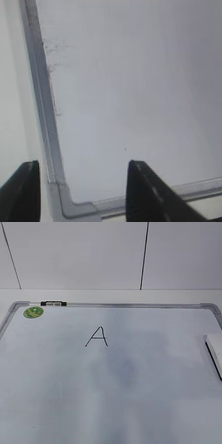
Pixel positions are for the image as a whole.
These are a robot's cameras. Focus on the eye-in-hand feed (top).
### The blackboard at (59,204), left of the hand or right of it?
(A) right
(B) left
(B)

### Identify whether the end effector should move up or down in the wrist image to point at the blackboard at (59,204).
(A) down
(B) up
(A)

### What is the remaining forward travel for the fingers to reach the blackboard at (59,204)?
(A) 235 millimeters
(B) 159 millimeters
(B)

